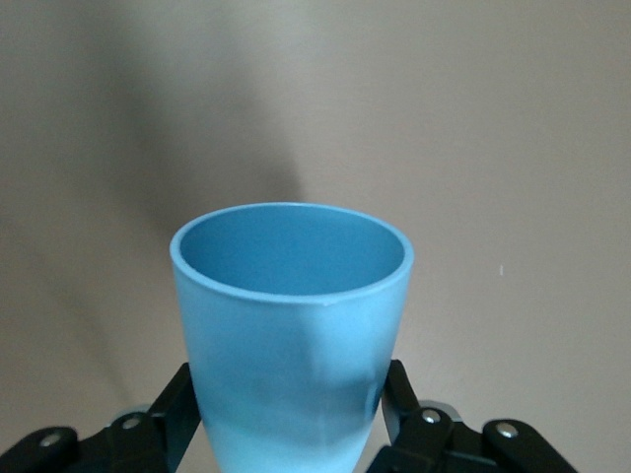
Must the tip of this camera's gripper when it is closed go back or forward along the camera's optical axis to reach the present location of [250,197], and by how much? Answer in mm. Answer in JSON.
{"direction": "forward", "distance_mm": 86}

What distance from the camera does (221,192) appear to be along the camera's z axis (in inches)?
9.77

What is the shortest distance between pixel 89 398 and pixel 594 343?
13.80 inches

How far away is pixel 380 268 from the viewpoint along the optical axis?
153mm

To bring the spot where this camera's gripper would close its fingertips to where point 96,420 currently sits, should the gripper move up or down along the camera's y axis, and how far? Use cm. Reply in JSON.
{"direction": "down", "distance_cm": 5.8}

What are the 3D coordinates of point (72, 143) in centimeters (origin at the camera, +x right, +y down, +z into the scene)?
(-15.6, -6.0, 24.1)

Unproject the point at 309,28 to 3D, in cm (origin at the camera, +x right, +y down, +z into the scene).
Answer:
(-0.6, -13.9, 25.0)

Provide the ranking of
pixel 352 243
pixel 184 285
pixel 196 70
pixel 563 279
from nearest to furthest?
1. pixel 184 285
2. pixel 352 243
3. pixel 196 70
4. pixel 563 279

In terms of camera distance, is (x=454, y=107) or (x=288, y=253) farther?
(x=454, y=107)

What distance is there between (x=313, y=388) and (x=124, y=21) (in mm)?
253

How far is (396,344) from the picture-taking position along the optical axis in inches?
10.28

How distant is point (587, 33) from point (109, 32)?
316 millimetres

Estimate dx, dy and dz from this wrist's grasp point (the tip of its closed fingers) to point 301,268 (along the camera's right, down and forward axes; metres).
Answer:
(0.003, -0.046, 0.009)

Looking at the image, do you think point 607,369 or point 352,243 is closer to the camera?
point 352,243

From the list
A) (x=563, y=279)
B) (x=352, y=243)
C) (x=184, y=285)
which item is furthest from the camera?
(x=563, y=279)

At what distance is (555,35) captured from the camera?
0.26 meters

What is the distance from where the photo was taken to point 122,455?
0.305 ft

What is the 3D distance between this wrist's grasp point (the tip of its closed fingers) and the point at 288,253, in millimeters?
53

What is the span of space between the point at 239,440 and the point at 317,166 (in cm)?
17.3

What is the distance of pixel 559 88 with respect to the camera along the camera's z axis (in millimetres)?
261

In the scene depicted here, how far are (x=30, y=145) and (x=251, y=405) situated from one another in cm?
23.0

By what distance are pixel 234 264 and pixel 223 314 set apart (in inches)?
2.23

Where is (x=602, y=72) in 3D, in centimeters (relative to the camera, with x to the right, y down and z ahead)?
(19.8, -11.5, 26.2)

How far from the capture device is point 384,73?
0.838ft

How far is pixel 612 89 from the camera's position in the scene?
0.26 m

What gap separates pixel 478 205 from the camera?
262 mm

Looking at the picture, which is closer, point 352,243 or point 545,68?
point 352,243
